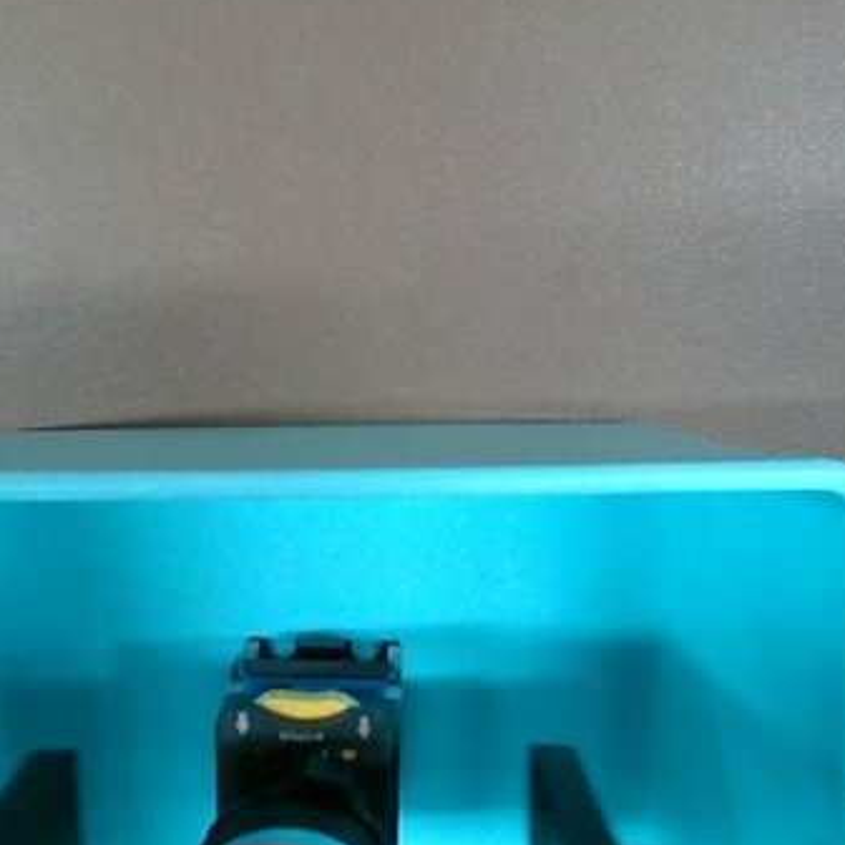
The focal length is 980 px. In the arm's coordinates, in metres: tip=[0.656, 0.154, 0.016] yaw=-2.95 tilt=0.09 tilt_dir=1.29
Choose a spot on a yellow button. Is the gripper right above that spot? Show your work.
Yellow button: at (300, 707)
Going straight down, the gripper lands at: (318, 721)
Error right in the image ≈ 0.001 m
Error up in the image ≈ 0.023 m
Image right, in the arm's axes = (cos(yaw), sin(yaw)) = (cos(-2.95), sin(-2.95)) = (-0.982, -0.190)
Image up, in the arm's axes = (-sin(yaw), cos(yaw)) = (0.190, -0.982)
Move = error right * image right + error up * image up = 0.001 * (-0.982, -0.190) + 0.023 * (0.190, -0.982) = (0.003, -0.023) m
Goal = tip + move = (0.656, 0.154) + (0.003, -0.023) = (0.659, 0.131) m
Length of the move = sqrt(0.003^2 + (-0.023)^2) = 0.023 m
Lined up (within 0.02 m)? 0.023 >= 0.02, so no
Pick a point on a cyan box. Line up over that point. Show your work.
Cyan box: at (665, 602)
Going straight down, the gripper lands at: (318, 721)
Error right in the image ≈ 0.065 m
Error up in the image ≈ 0.023 m
Image right, in the arm's axes = (cos(yaw), sin(yaw)) = (cos(-2.95), sin(-2.95)) = (-0.982, -0.190)
Image up, in the arm's axes = (-sin(yaw), cos(yaw)) = (0.190, -0.982)
Move = error right * image right + error up * image up = 0.065 * (-0.982, -0.190) + 0.023 * (0.190, -0.982) = (-0.059, -0.035) m
Goal = tip + move = (0.656, 0.154) + (-0.059, -0.035) = (0.597, 0.119) m
Length of the move = sqrt((-0.059)^2 + (-0.035)^2) = 0.069 m
Lined up before moving (within 0.02 m)? 0.069 >= 0.02, so no
